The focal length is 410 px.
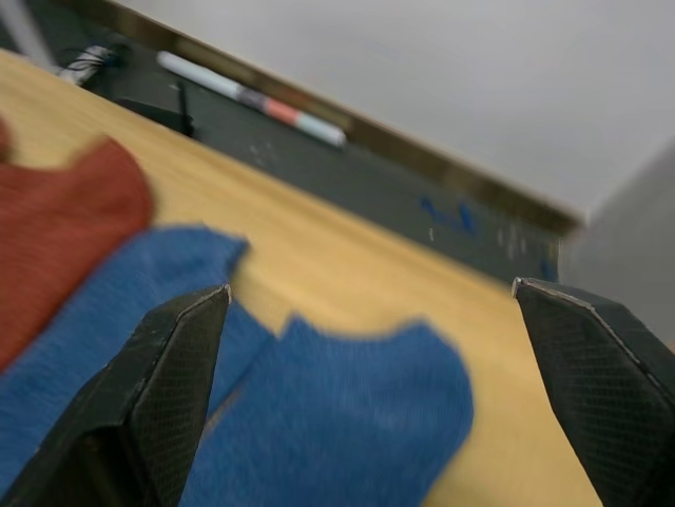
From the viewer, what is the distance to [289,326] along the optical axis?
19.9 centimetres

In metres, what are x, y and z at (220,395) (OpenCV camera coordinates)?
(-0.050, 0.062, 0.174)

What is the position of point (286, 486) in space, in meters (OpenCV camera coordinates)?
(-0.020, 0.092, 0.159)

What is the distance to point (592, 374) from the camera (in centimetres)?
7.3

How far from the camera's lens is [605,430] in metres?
0.070

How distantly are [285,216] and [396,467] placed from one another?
143mm

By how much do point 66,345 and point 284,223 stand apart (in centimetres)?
12.1

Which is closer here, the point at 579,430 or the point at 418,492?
the point at 579,430

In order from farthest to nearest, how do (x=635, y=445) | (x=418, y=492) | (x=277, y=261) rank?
(x=277, y=261) > (x=418, y=492) > (x=635, y=445)

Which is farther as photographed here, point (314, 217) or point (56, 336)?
point (314, 217)

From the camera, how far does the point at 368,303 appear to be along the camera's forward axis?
21.9 cm

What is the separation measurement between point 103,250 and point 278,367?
0.346 ft

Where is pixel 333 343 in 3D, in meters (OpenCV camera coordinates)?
(-0.002, 0.045, 0.195)

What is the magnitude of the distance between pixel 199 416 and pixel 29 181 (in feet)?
0.678

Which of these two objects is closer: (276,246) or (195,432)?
(195,432)

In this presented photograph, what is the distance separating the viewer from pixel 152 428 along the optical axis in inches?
2.50

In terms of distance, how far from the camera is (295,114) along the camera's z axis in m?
1.092

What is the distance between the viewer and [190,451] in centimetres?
7.7

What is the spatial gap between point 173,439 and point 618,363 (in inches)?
2.95

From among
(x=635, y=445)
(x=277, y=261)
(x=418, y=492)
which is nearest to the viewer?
(x=635, y=445)

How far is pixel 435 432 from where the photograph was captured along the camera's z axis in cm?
17.7

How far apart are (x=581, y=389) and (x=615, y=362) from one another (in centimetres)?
1.3

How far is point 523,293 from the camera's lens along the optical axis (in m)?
0.100
